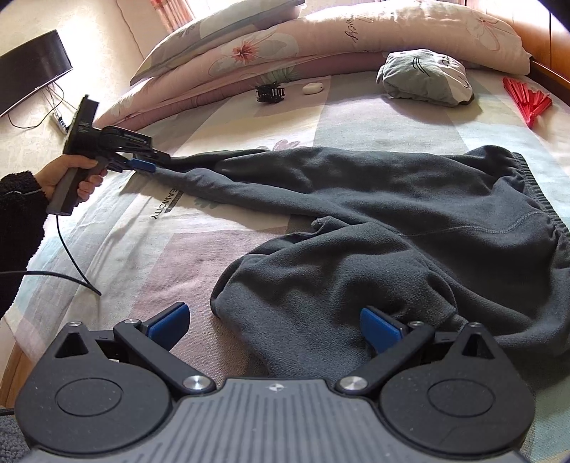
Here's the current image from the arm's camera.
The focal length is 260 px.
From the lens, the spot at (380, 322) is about 10.6 cm away.
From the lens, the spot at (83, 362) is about 5.3 cm away.
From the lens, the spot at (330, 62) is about 63.3 cm away.
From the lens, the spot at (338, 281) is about 17.7 cm away.
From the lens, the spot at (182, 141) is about 62.4 cm away.
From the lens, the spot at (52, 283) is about 40.2 cm away.
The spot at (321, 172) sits 31.5 cm from the camera.
